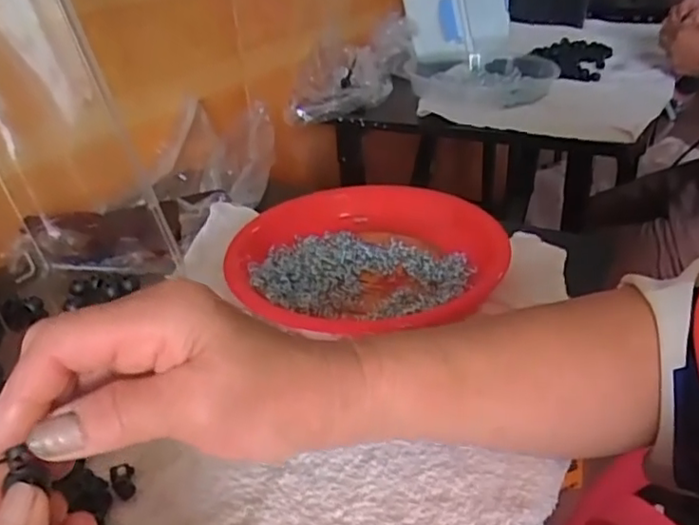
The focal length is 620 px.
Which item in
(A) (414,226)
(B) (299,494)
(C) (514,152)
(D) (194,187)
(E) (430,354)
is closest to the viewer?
(E) (430,354)

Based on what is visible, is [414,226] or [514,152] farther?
[514,152]

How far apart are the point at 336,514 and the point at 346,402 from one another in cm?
9.8

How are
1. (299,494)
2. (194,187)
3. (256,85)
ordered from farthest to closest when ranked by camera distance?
(256,85) > (194,187) > (299,494)

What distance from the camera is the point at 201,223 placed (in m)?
0.565

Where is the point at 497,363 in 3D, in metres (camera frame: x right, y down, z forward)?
(0.070, 0.048, 0.291)

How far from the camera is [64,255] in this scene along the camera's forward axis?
0.546 m

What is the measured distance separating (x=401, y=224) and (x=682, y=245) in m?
0.560

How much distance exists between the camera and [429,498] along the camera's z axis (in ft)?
1.057

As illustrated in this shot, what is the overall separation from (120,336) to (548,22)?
1268mm

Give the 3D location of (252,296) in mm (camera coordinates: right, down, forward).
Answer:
(-72, 25, 462)

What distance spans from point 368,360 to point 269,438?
5.4cm

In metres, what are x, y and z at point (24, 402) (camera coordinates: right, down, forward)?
(-0.117, 0.051, 0.227)

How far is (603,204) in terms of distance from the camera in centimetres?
118.0

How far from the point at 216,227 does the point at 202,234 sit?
15 millimetres

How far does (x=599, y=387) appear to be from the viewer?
0.299m

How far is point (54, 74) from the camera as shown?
0.546 meters

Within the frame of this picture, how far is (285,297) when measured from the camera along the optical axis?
0.468 m

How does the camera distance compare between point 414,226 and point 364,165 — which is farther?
point 364,165

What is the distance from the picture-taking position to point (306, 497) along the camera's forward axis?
0.328 m

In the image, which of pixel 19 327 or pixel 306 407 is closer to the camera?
pixel 306 407

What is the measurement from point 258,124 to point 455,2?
533mm

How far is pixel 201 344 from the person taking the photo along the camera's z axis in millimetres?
225
